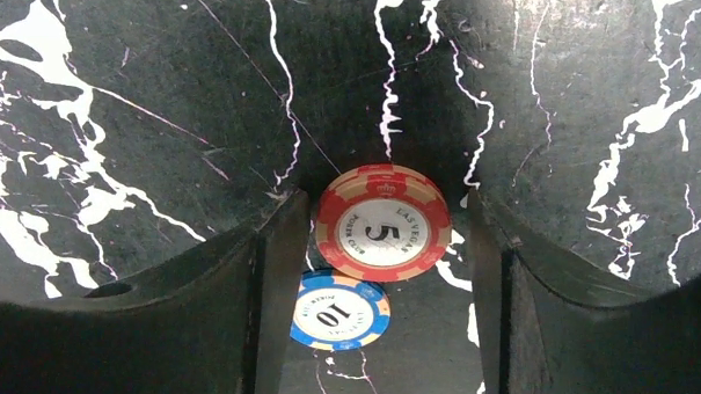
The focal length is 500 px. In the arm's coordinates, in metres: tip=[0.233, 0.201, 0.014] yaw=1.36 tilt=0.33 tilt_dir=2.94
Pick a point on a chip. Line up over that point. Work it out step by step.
Chip: pixel (384, 217)
Spot straight below the gripper: (384, 200)
Gap right in the image ≈ 0.000 m
Gap up in the image ≈ 0.000 m
Image right, in the arm's axes = (cos(yaw), sin(yaw)) = (cos(1.36), sin(1.36)) = (0.209, 0.978)
Image up, in the arm's axes = (-sin(yaw), cos(yaw)) = (-0.978, 0.209)
Move = gap right * image right + gap up * image up = 0.000 * (0.209, 0.978) + 0.000 * (-0.978, 0.209) = (0.000, 0.000) m
Target = tip + move = (0.233, 0.201) + (0.000, 0.000) = (0.233, 0.201) m
Length of the move = sqrt(0.000^2 + 0.000^2) = 0.000 m
Lined up to begin with (within 0.02 m)? 0.000 < 0.02, so yes
